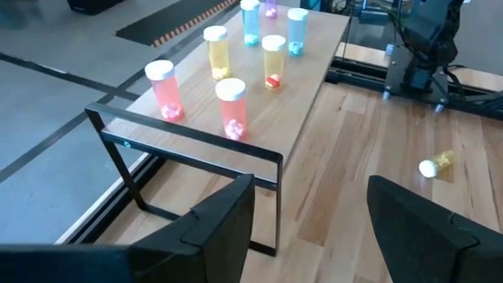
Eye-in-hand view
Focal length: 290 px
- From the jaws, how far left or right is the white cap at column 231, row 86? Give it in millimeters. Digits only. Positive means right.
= -64
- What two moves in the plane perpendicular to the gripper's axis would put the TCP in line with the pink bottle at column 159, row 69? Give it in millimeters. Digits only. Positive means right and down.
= -137, -22
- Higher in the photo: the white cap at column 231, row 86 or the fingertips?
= the white cap at column 231, row 86
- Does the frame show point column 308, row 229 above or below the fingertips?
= below
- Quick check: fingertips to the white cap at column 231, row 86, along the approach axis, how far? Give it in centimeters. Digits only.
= 16.7
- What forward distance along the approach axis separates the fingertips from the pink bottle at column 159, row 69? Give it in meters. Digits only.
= 0.188
